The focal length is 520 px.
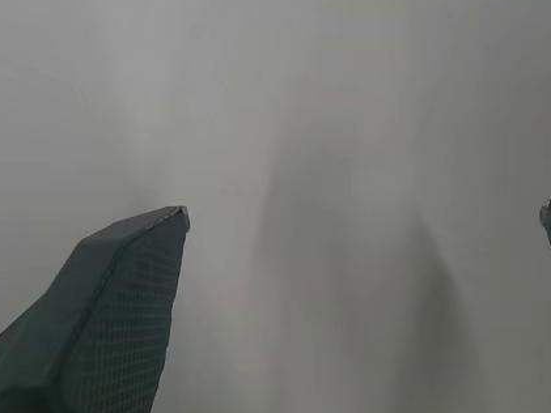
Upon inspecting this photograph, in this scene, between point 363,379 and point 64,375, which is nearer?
point 64,375

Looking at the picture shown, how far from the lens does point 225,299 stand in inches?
4.86

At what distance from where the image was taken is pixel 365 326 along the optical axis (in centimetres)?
11.9

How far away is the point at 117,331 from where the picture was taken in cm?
7.0

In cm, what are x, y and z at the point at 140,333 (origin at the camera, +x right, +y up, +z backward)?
(-2.0, -1.9, -7.8)

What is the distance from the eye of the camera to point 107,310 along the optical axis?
0.223 feet

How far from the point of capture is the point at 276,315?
0.12 m

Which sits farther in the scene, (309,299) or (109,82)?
(109,82)

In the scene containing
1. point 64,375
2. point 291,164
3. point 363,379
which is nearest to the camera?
point 64,375

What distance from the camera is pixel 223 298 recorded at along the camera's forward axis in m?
0.12

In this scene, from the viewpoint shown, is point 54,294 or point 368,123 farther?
point 368,123

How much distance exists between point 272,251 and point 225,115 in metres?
0.04

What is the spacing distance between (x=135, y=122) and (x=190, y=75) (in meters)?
0.02

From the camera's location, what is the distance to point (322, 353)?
0.384 feet

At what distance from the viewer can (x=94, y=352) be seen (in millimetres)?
65

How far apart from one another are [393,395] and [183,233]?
2.29 inches

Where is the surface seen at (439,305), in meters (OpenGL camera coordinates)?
(0.039, -0.023, -0.119)

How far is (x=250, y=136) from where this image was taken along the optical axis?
0.14 meters

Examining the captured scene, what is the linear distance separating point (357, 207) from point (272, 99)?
0.04 m

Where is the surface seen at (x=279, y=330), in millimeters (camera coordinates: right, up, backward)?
(1, -29, -120)

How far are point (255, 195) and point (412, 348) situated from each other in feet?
0.18

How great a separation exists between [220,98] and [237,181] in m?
0.03

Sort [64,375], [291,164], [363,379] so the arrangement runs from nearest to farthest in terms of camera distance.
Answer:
[64,375] < [363,379] < [291,164]
